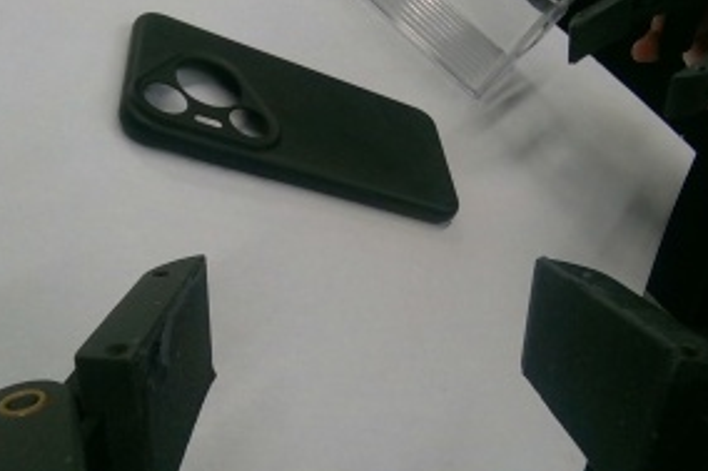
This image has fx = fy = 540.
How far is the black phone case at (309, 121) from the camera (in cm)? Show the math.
Actual span ≈ 16.1 cm
Edges: (129, 72), (444, 158)
Apparent span = √((444 - 129)² + (158 - 72)²) = 327 px
Distance = focal length × actual span / apparent span = 540 × 16.1 / 327 = 26.6 cm
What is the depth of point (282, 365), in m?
0.19
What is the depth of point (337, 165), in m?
0.25
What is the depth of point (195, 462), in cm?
16.0
